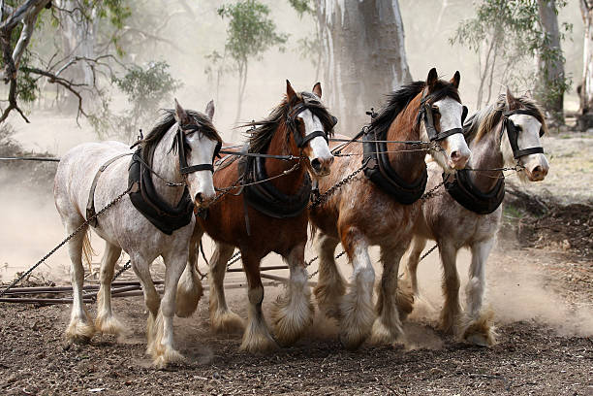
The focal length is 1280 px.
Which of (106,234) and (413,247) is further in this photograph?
(413,247)

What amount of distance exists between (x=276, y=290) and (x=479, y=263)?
4.84 metres

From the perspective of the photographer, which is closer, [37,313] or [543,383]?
[543,383]

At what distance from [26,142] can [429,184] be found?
34319 millimetres

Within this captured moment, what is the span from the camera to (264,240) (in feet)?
34.0

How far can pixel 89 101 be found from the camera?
2293 inches

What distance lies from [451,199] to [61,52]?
56.1 metres

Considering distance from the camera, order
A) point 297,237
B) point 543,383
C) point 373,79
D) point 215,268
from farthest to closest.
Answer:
point 373,79
point 215,268
point 297,237
point 543,383

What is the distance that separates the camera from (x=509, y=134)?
34.7ft

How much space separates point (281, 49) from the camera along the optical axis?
44.3 meters

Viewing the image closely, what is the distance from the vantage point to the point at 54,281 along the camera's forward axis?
16.4 m

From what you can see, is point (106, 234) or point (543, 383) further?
point (106, 234)

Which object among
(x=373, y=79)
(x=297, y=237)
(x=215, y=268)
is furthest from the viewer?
(x=373, y=79)

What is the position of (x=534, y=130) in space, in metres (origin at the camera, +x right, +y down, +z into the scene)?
(1.94, -0.55, 10.43)

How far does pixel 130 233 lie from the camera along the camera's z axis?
388 inches

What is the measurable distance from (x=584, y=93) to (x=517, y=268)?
19.0 metres

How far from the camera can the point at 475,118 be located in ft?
38.7

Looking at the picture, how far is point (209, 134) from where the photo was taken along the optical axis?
9.09 meters

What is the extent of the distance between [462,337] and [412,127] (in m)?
1.95

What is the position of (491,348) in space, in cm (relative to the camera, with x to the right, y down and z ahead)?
(163, 126, 1069)

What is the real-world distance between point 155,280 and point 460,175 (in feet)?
14.7

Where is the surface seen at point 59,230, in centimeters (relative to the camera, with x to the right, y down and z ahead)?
(-455, 62, 2453)

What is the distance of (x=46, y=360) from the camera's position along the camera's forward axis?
9.95m
